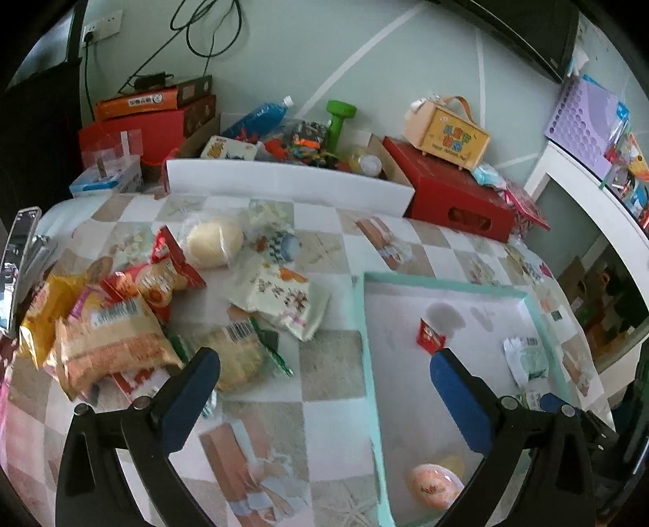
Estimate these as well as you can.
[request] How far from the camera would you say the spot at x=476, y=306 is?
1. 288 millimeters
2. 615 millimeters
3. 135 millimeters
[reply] 1
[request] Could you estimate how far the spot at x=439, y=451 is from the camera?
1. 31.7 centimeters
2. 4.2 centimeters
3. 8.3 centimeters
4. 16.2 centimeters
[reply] 4
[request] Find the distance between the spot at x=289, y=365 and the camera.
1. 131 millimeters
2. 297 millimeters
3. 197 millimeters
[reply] 3
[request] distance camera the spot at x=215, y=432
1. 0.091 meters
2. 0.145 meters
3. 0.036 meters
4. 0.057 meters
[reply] 2
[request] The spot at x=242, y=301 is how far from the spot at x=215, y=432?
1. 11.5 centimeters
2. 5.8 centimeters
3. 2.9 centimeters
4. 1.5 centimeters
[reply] 1
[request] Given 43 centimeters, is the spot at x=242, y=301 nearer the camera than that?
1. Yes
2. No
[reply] 1
